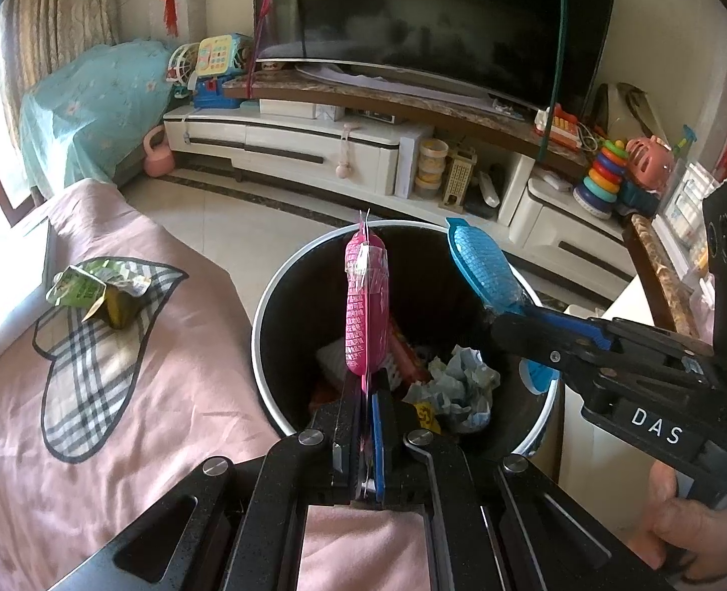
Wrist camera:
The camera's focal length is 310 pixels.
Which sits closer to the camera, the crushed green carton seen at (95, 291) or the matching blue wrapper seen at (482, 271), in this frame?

matching blue wrapper

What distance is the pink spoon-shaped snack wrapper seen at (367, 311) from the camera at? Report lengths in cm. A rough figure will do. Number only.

11

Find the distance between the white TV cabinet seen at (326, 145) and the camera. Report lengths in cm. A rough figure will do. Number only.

93

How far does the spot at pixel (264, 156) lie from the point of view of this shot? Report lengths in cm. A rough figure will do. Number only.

105

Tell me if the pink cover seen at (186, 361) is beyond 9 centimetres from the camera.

yes

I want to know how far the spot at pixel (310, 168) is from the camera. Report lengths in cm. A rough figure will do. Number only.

102

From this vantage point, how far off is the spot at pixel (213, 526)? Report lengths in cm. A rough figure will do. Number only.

5

